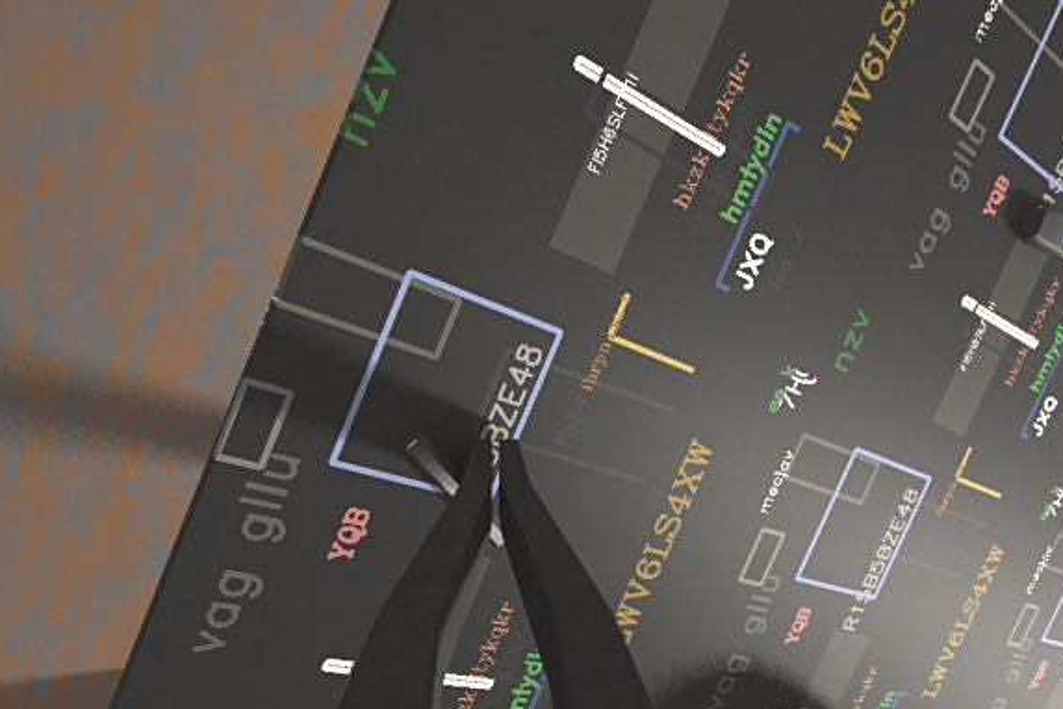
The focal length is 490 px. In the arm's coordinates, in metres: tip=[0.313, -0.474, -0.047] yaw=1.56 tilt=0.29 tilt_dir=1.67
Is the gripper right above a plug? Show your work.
Plug: at (1052, 232)
Where the gripper would land: (493, 457)
Error right in the picture ≈ 0.240 m
Error up in the picture ≈ 0.069 m
Picture right, in the arm's axes = (cos(yaw), sin(yaw)) = (cos(1.56), sin(1.56)) = (0.011, 1.000)
Picture up, in the arm's axes = (-sin(yaw), cos(yaw)) = (-1.000, 0.011)
Move = error right * picture right + error up * picture up = 0.240 * (0.011, 1.000) + 0.069 * (-1.000, 0.011) = (-0.066, 0.241) m
Goal = tip + move = (0.313, -0.474) + (-0.066, 0.241) = (0.247, -0.233) m
Distance to move = sqrt((-0.066)^2 + 0.241^2) = 0.250 m
Lined up (within 0.02 m)? 0.250 >= 0.02, so no
